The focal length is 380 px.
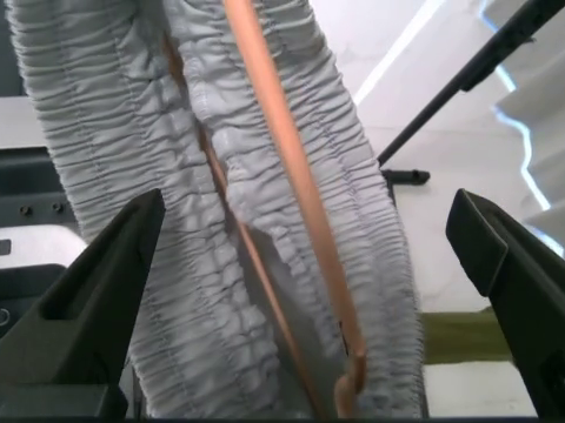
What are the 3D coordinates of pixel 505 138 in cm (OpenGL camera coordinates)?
(75.3, 24.8, -127.7)

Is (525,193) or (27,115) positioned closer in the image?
(27,115)

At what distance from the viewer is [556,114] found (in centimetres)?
118.0

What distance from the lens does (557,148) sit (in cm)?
115.3

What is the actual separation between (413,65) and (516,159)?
46.5 centimetres

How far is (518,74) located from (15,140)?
149.6 centimetres

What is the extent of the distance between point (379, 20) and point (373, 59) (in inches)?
6.87

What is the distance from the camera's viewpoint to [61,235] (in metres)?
0.304

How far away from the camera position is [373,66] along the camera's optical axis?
1262 mm

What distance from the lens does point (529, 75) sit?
1.252 meters

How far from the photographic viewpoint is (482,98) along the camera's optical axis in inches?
51.64

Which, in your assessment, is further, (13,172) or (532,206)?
(532,206)

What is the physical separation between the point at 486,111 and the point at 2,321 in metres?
1.429

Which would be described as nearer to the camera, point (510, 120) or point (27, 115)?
point (27, 115)

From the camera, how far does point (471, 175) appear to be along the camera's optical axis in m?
1.206

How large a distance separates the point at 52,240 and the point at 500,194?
1261 millimetres

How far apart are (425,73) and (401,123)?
23.6cm

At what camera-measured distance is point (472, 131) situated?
4.138 feet

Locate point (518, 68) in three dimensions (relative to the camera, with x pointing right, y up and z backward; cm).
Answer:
(81.5, 49.4, -130.3)

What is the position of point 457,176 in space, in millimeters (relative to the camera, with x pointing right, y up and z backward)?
(549, 109, -1194)

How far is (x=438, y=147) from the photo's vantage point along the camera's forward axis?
121.5cm
